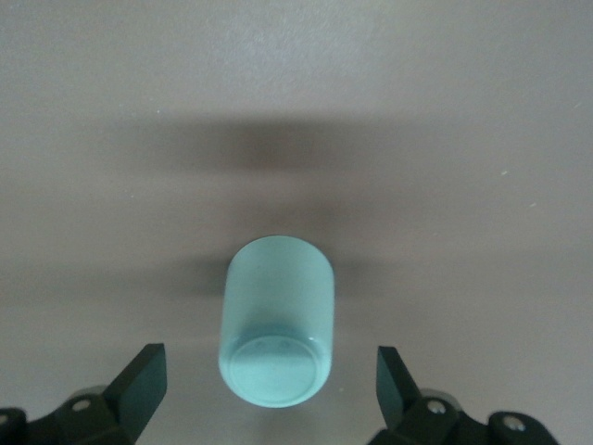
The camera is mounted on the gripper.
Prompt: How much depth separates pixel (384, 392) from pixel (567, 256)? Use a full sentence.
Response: The depth of pixel (567, 256) exceeds that of pixel (384, 392) by 4.5 in.

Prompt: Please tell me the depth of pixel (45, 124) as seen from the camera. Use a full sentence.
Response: The z-distance from the camera to pixel (45, 124) is 8.3 in.

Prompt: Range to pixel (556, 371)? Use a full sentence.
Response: The distance from the camera to pixel (556, 371) is 11.3 in.

